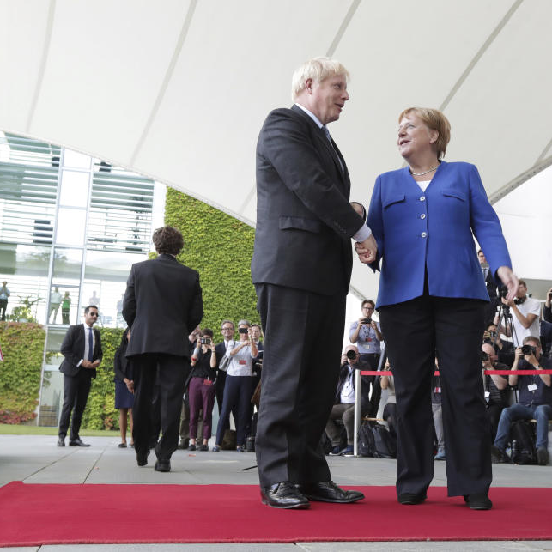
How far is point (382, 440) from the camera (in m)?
8.117
